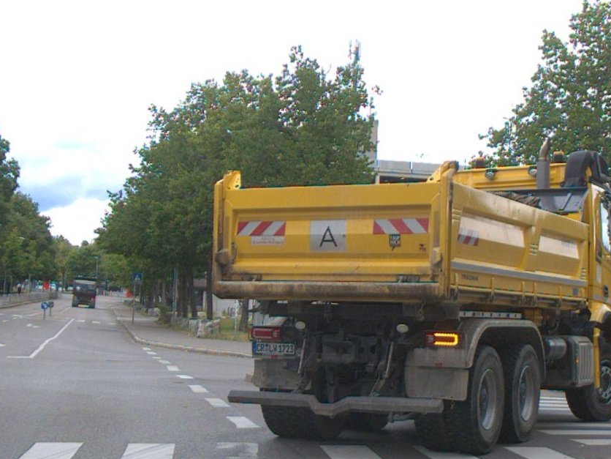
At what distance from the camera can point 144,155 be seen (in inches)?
2336

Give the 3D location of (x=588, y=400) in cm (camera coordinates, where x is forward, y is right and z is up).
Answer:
(1603, 384, -222)

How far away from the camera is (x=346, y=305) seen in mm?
12692

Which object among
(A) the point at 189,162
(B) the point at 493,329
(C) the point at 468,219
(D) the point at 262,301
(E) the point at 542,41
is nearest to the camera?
(C) the point at 468,219

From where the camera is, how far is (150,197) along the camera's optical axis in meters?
64.0

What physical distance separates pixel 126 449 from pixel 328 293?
2534 mm

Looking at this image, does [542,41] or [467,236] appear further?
[542,41]

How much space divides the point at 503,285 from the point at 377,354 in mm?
1576

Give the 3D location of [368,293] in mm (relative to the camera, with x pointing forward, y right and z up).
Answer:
(11110, 595, -582)

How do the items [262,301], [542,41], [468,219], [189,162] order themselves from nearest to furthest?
[468,219] < [262,301] < [542,41] < [189,162]

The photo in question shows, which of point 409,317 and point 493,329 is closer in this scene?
point 409,317

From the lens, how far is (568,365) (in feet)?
49.3

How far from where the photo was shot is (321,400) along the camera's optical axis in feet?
41.2

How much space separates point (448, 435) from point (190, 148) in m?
48.1

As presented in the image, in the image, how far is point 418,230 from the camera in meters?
11.0

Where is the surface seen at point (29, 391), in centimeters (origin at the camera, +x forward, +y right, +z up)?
(1841, -434, -243)

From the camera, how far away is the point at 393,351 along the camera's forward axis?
1163 cm

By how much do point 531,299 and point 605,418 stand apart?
3810mm

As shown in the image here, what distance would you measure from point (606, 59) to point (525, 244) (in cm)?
2594

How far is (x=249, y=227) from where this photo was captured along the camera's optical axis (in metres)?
11.9

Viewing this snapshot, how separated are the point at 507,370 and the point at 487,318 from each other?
3.08ft

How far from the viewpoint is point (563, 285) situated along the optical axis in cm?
1442

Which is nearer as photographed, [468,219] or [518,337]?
[468,219]
